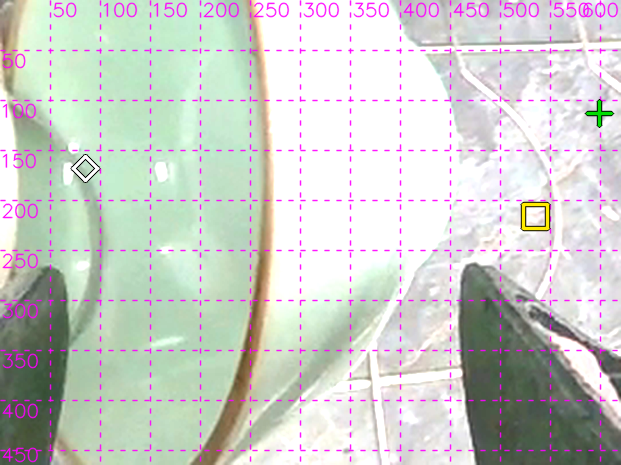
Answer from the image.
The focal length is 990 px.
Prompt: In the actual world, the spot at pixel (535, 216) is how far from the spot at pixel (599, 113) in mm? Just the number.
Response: 44

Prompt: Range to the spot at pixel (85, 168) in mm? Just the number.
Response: 210

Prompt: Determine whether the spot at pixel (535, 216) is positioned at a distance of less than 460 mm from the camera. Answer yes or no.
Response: Yes.

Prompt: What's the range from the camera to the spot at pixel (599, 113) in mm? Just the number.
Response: 319

